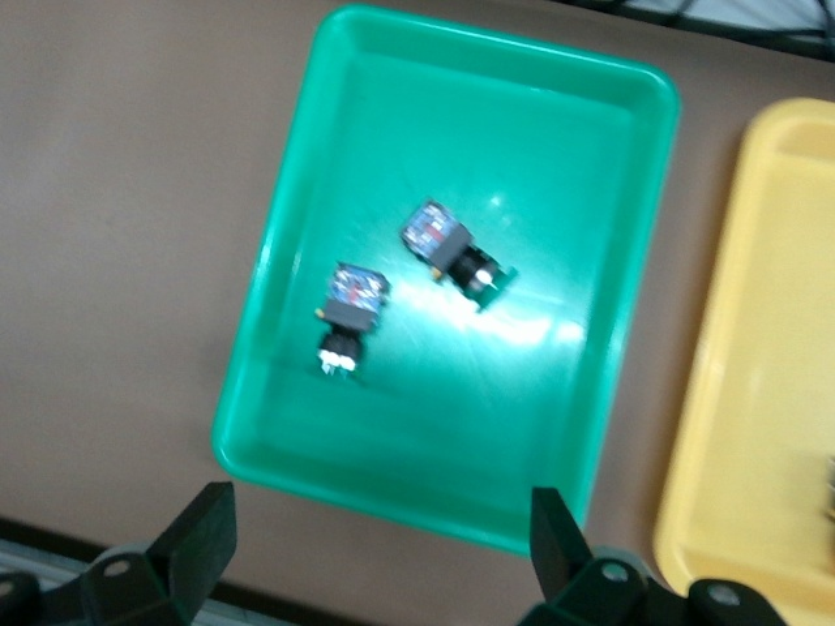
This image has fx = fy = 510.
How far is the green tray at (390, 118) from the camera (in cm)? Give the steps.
Real span ≈ 33.1 cm
Edges: (386, 519), (512, 38)
Apparent span = √((512 - 386)² + (519 - 38)²) = 497 px
Depth = focal length · real span / apparent span = 510 · 33.1 / 497 = 34.0 cm
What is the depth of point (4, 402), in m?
0.37
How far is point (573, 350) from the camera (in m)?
0.35
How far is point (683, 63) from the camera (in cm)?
35.8
